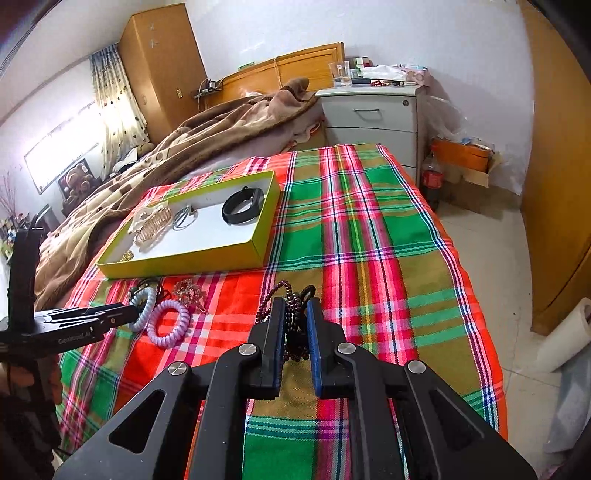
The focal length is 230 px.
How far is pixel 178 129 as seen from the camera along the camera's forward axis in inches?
48.45

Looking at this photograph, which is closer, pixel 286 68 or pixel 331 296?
pixel 331 296

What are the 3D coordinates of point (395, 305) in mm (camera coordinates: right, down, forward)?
(76, 43, 154)

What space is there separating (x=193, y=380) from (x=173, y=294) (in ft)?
0.574

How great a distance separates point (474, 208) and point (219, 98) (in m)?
2.060

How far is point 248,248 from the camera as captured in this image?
0.649ft

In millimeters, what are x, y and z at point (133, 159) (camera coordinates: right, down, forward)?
(-1703, -935, 1834)

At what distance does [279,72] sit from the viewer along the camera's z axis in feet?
3.777

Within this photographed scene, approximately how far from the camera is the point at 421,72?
663 millimetres

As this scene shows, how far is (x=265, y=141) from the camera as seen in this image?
0.713m

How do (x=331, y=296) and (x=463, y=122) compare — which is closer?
(x=331, y=296)

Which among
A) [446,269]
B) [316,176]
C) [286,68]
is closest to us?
[446,269]

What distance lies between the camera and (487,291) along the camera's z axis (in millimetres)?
587

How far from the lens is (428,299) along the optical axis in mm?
148

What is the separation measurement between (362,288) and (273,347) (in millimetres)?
114

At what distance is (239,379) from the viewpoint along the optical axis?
0.200ft

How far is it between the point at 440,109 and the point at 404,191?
0.904m
